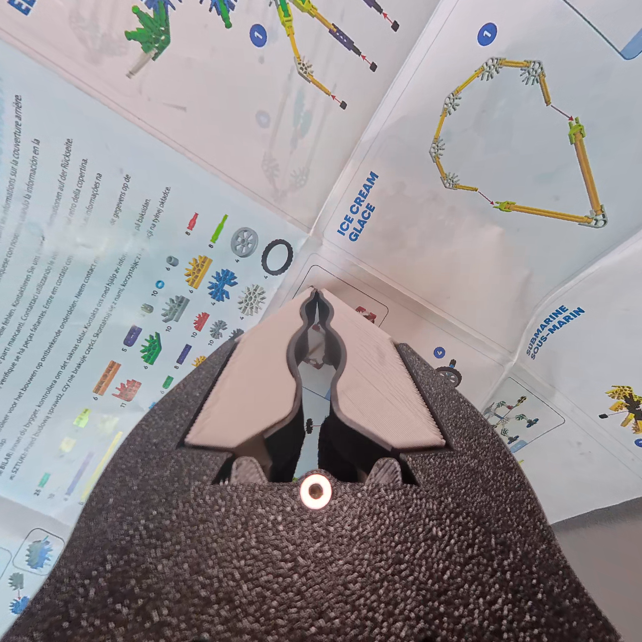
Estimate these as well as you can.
### How far off is pixel <611, 14> from whoever took this picture, in centimetres?
12.3 cm

### Work out how far pixel <370, 154> is from the camera's viewpoint. Give it in centimetres.
14.6 cm

### What's the camera's distance to pixel <8, 25>, in centimetres?
11.5 cm

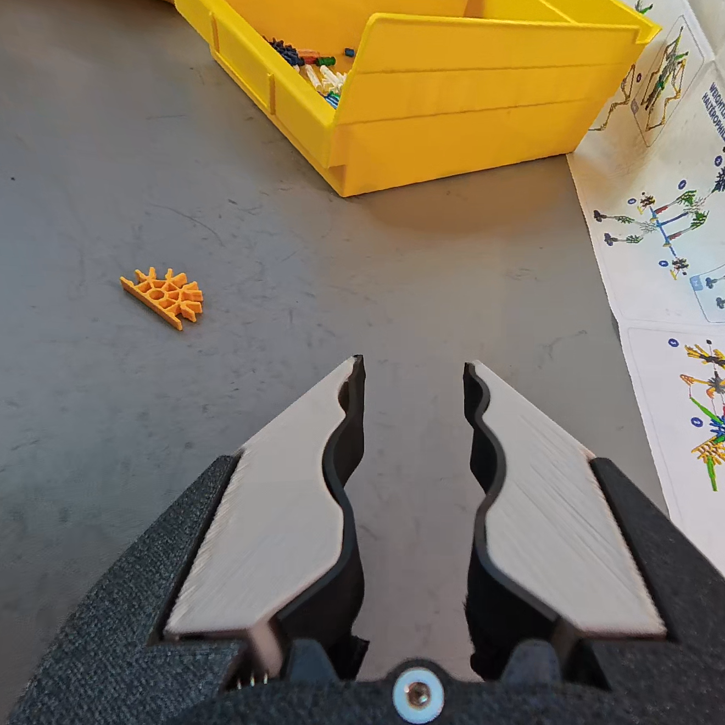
### How far off is pixel <397, 369> from whoever took this picture, in centimetres?
22.8 cm

### Work out how far pixel <24, 512> is from the camera's viewpoint. Give it in centimetres.
16.3 cm

### What's the camera's distance to pixel <24, 412>, in centimetres?
18.7 cm

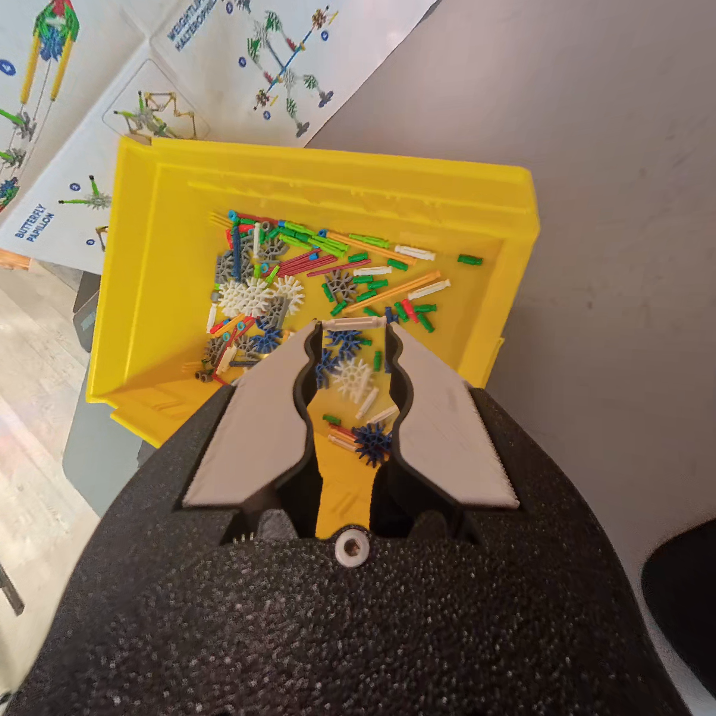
### How far off is pixel <649, 150> from whoever took this picture, in centimetres?
18.6 cm

### Work out how far pixel <667, 557> is from the camera's viewpoint. Give it in centimetres.
18.5 cm

### What's the camera's distance to pixel <226, 5>, in centimetres?
21.8 cm

